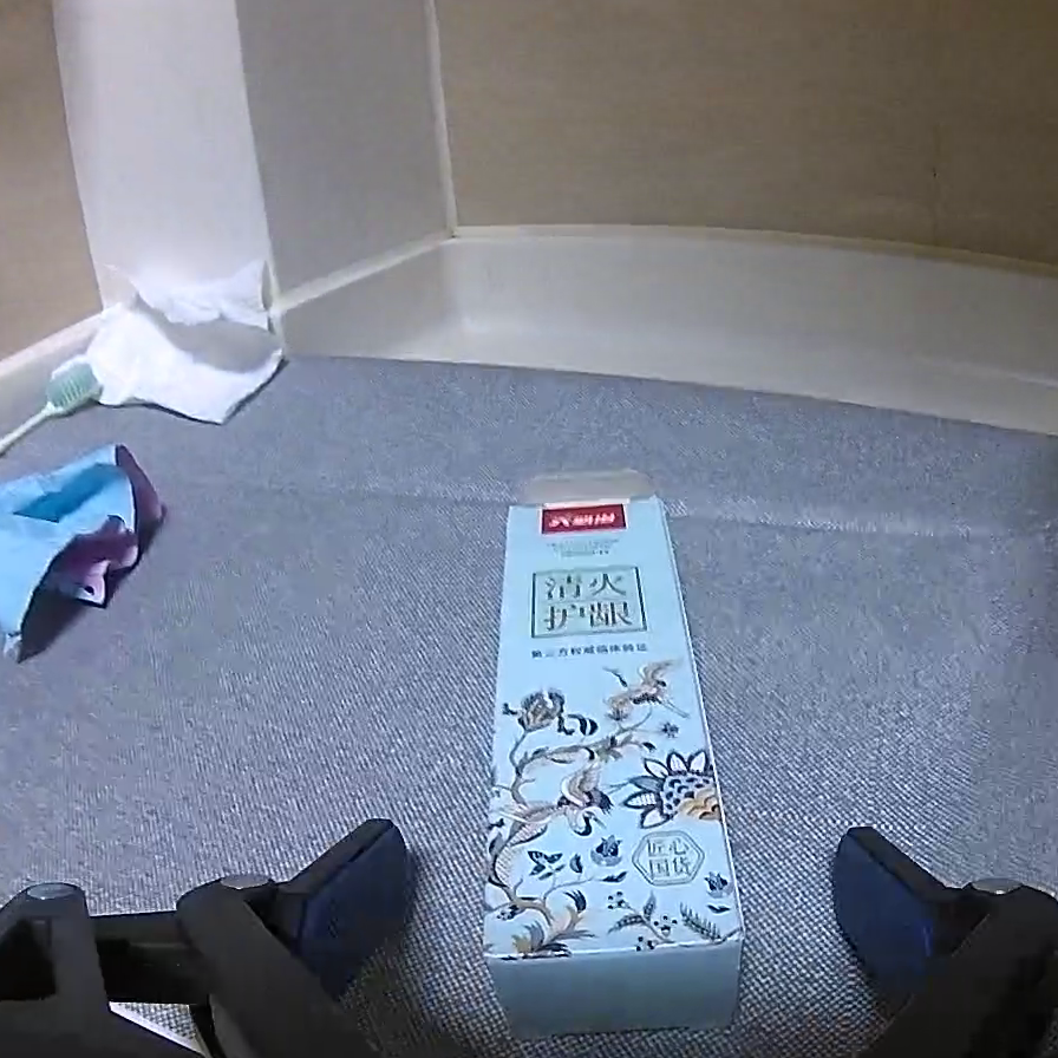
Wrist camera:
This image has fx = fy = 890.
Compare the toothpaste box at pixel <608, 751> with the grey mat at pixel <927, 611>: which one is closer to the camera?
toothpaste box

How wide must the gripper open to fit around the toothpaste box at pixel <608, 751>, in mm? Digits only.
35

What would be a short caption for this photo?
Floral box between gripper fingers

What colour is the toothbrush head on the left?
Pale green

Length of the straight line joining the toothpaste box at pixel <608, 751> and the grey mat at pixel <927, 611>, in mm? Digits only.
115

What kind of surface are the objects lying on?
A grey, textured, fabric-like surface

